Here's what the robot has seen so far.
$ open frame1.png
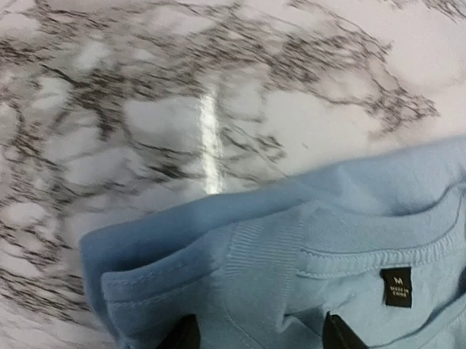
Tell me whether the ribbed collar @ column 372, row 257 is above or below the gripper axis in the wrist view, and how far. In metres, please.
Up: 0.011 m.
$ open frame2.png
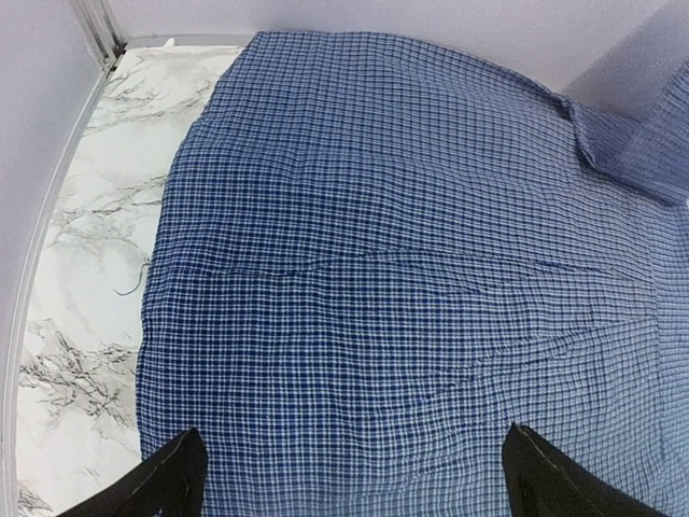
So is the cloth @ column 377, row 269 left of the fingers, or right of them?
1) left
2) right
2)
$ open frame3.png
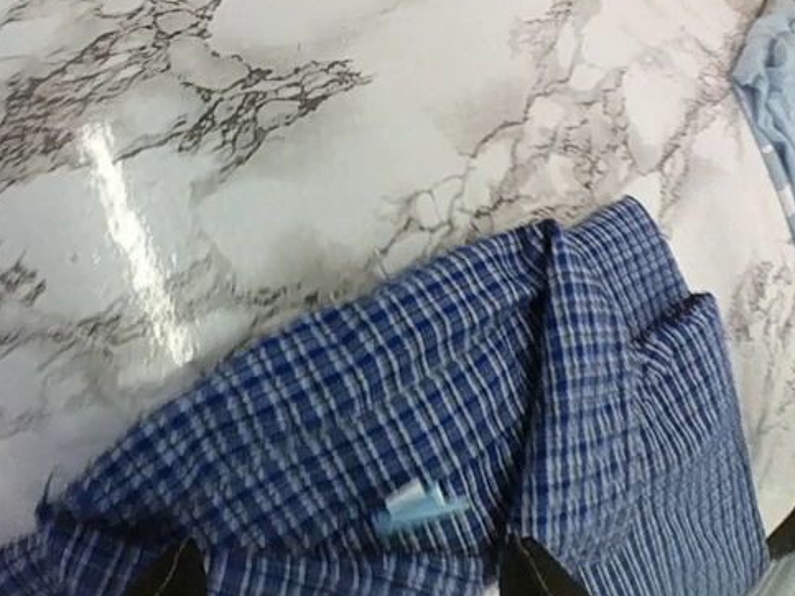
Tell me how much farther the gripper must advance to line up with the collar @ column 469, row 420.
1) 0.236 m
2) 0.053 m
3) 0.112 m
2)
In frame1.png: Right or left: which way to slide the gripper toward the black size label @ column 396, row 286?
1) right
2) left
1)
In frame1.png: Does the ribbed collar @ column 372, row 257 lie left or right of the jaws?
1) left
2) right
2)
